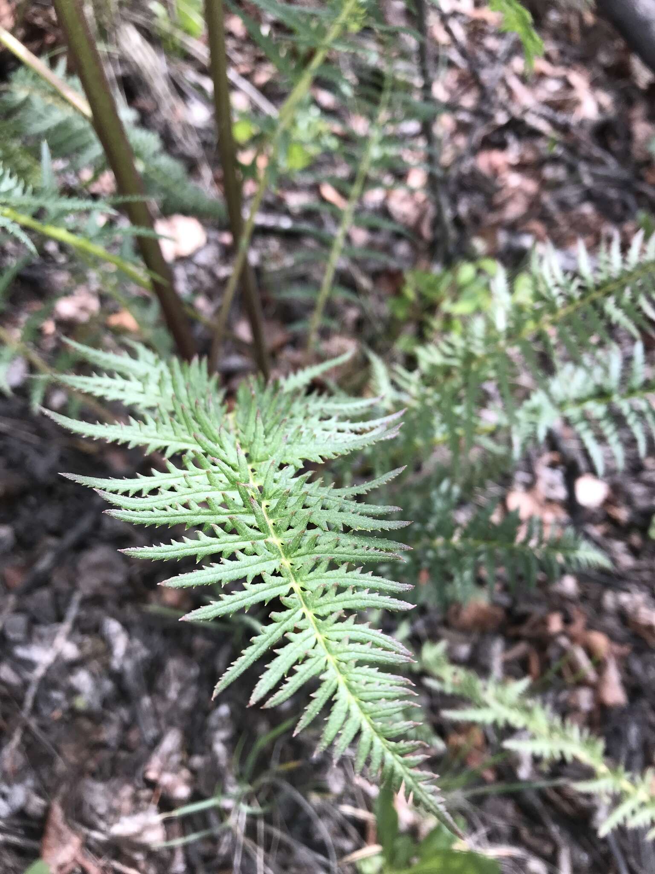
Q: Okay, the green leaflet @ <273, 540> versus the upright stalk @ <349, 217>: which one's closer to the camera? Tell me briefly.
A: The closer one is the green leaflet.
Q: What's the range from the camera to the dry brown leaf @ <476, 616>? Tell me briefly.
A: About 0.363 m from the camera.
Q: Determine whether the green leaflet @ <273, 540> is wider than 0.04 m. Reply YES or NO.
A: YES
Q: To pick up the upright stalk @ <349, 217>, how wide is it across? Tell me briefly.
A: Looks like 0.004 m.
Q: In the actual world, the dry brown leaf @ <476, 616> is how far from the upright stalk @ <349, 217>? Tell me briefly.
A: ~0.199 m
